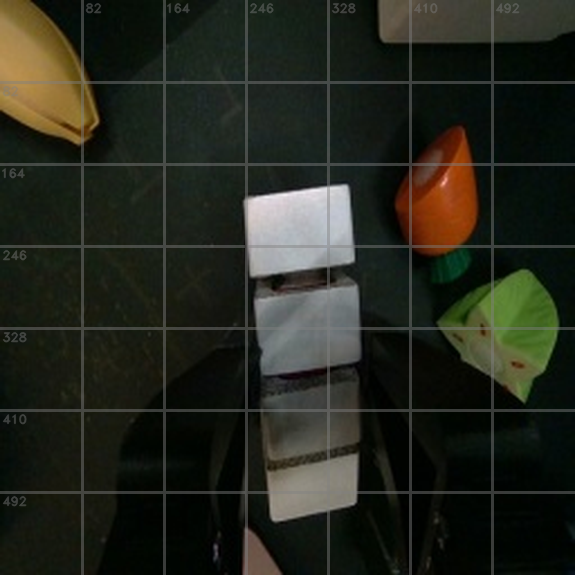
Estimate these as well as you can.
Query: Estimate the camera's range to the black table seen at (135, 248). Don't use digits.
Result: six inches
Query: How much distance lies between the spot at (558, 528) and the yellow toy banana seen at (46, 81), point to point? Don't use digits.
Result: six inches
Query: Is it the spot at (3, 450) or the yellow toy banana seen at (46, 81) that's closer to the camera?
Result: the yellow toy banana seen at (46, 81)
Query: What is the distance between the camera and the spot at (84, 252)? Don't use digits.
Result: six inches
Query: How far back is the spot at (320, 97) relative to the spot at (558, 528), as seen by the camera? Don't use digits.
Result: four inches
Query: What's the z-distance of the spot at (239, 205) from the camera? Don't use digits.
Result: six inches
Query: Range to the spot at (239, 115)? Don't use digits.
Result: six inches
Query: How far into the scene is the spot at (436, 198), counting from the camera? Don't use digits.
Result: six inches
